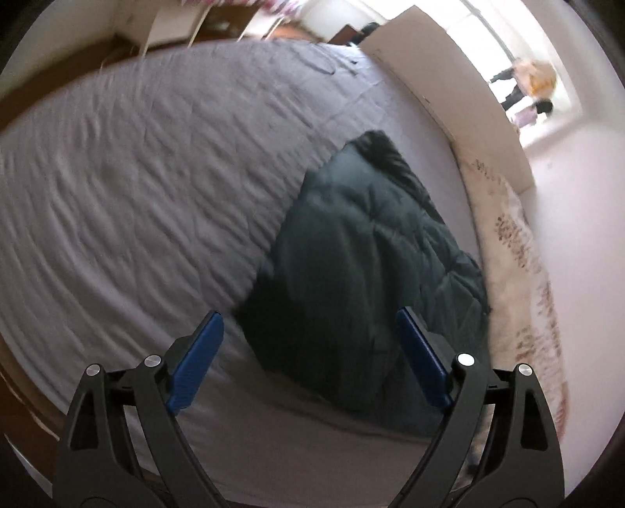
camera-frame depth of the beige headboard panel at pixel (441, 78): 115.6 centimetres.
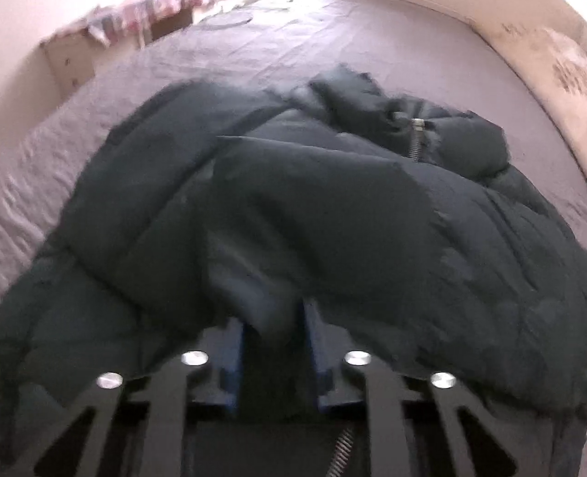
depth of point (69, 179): 24.0 centimetres.
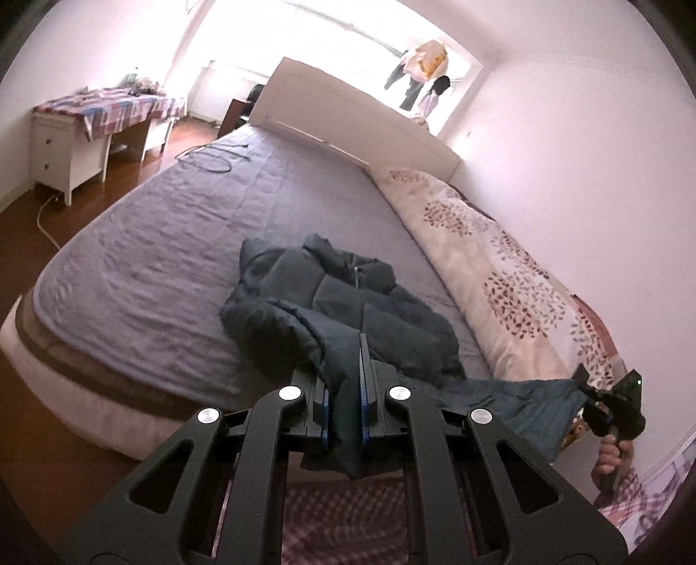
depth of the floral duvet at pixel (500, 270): 98.9 centimetres.
